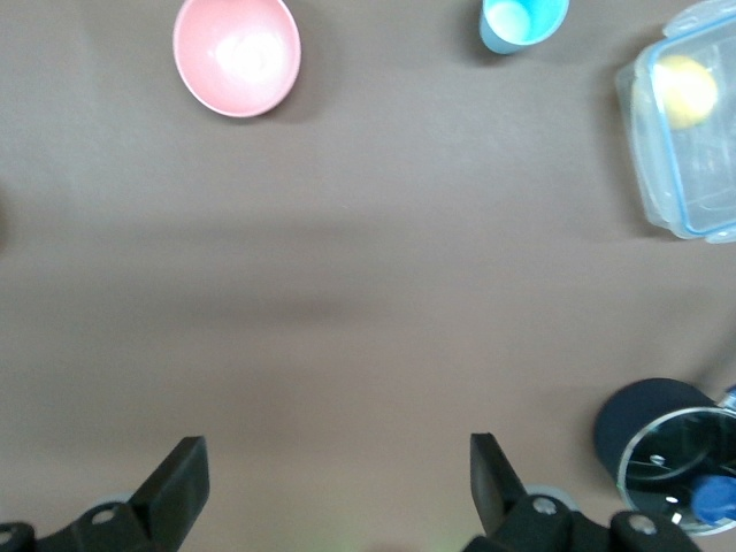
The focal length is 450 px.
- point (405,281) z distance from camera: 567 millimetres.
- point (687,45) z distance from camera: 445 millimetres.
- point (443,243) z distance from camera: 552 millimetres.
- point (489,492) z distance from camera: 125 millimetres.
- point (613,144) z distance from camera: 511 millimetres.
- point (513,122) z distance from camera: 513 millimetres.
